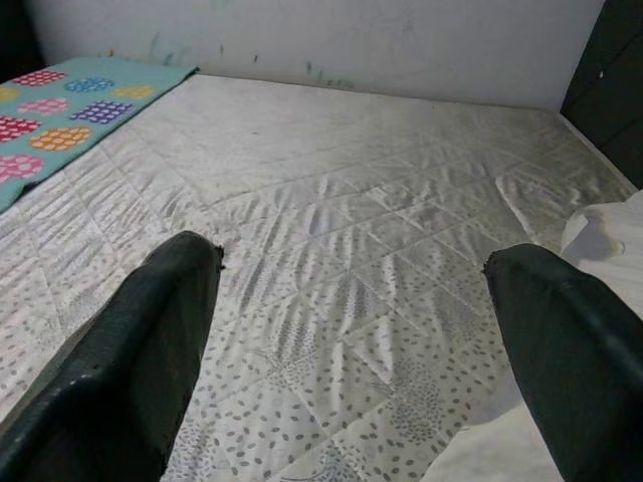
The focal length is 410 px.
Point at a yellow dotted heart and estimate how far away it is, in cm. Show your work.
Pixel: (137, 92)
Opposite edges: (113, 92), (153, 92)
Size in the image = 153 - 113 = 40 px
Real size ≈ 11.0 cm
Distance from the camera = focal length · real size / size in the image = 410 · 11.0 / 40 = 112.8 cm
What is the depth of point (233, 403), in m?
0.461
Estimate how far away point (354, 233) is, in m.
0.732
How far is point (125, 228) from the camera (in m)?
0.703
